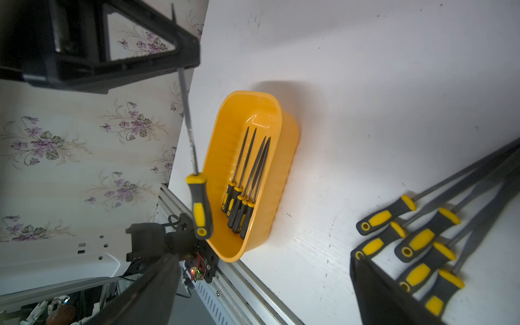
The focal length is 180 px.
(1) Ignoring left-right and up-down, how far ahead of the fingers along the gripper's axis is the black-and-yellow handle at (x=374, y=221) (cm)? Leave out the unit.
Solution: 8.8
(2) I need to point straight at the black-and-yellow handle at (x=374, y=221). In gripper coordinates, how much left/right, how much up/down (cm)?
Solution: 12.2 to the right; 5.5 down
